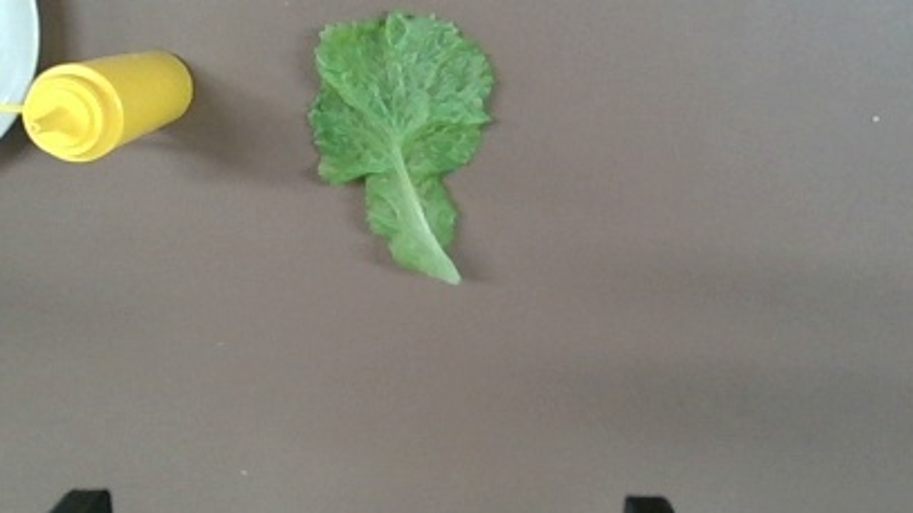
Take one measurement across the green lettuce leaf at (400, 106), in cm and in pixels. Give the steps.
Physical size ≈ 14.0 cm
Edges: (384, 237), (412, 15)
Size in pixels = √((412 − 384)² + (237 − 15)²) = 224 px
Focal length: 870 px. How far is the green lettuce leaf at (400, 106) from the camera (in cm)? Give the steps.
Depth = focal length × physical size ÷ size in pixels = 870 × 14.0 ÷ 224 = 54.4 cm
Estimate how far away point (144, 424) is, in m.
0.604
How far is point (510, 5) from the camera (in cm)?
54.3
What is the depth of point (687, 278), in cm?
58.1
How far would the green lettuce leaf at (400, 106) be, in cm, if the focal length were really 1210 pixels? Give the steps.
Depth = focal length × physical size ÷ size in pixels = 1210 × 14.0 ÷ 224 = 75.6 cm
